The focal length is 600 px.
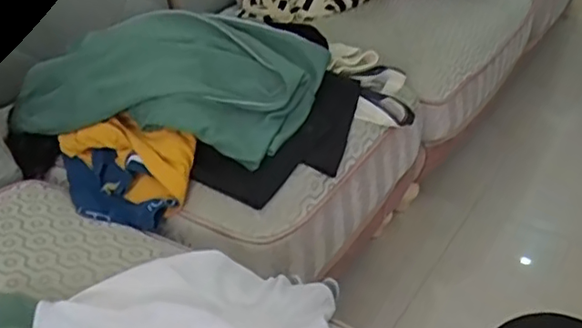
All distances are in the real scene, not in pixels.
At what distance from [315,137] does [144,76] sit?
0.889 ft

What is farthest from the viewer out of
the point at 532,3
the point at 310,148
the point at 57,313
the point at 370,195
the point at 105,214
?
the point at 532,3

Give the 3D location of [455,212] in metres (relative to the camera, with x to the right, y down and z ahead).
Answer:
(0.367, 0.108, 1.333)

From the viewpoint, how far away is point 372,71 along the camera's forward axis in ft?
3.452

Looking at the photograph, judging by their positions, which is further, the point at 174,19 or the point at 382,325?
the point at 382,325

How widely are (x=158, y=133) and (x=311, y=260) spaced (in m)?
0.289

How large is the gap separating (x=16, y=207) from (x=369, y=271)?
0.644 metres

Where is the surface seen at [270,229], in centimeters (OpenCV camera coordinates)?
(-2.8, 9.1, 83.7)

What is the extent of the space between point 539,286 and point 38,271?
0.994 metres

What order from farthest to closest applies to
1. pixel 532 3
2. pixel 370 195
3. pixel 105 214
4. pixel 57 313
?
1. pixel 532 3
2. pixel 370 195
3. pixel 105 214
4. pixel 57 313

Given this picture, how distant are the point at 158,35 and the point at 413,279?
2.245 ft

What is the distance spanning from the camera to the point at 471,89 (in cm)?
124.3

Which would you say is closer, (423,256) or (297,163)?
(297,163)

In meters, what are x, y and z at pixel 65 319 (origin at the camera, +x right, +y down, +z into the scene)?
(-0.236, 0.163, 0.629)

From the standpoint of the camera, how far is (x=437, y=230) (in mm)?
1305

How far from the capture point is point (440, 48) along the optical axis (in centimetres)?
123.4

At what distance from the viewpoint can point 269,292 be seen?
0.676m

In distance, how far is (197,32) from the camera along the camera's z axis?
0.935 metres

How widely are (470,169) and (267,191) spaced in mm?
699

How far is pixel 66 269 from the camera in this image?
733 millimetres

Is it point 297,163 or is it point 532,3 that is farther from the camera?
point 532,3

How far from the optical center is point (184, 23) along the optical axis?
940 mm

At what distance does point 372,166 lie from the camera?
3.319 feet
